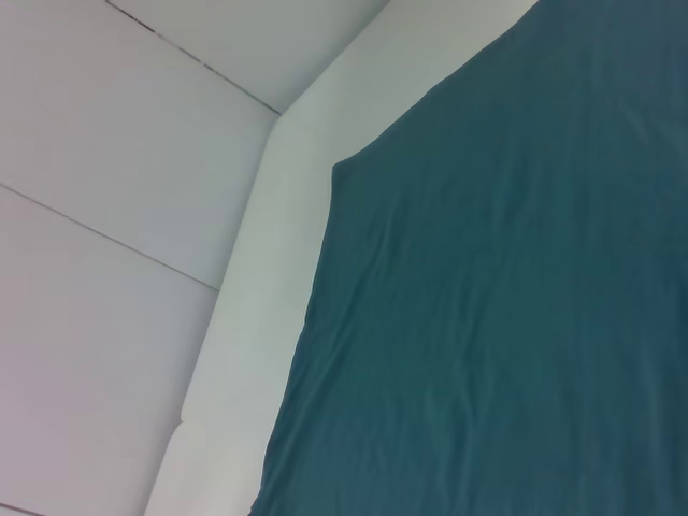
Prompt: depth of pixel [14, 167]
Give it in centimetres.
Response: That's 94.5 cm.

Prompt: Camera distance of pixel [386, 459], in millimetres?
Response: Roughly 482 mm.

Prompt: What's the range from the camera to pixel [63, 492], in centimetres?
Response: 82.9 cm or so.

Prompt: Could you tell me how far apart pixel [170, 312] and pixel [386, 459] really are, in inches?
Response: Just about 23.8 in.

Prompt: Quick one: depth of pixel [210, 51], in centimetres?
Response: Estimated at 115.5 cm.

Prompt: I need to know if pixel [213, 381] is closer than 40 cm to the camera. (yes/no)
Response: no

